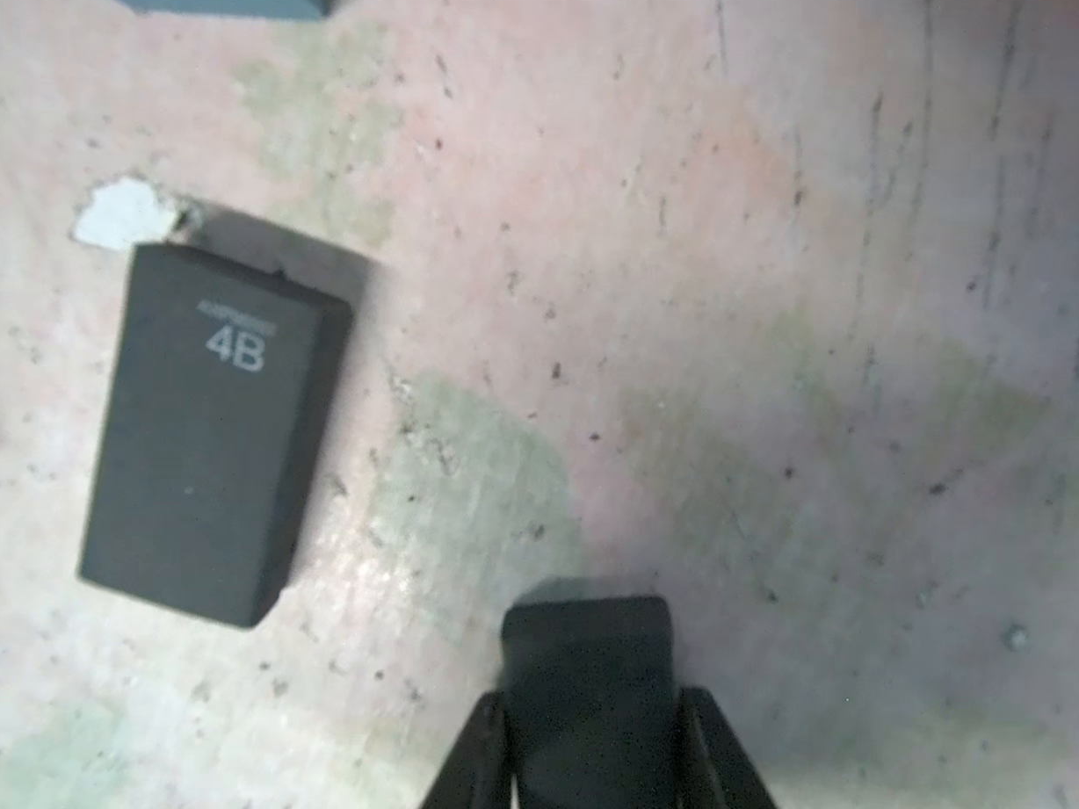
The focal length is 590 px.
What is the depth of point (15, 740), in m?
0.10
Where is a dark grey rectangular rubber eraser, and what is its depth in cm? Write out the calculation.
Pixel: (232, 346)
Opposite edges: (164, 605), (248, 268)
Apparent span = sqrt((248 - 164)**2 + (605 - 268)**2) = 347 px
Actual span ~ 4.6 cm
Distance from the camera = focal length * actual span / apparent span = 590 * 4.6 / 347 = 7.8 cm
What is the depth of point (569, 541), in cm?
9.1
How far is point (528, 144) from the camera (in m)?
0.08
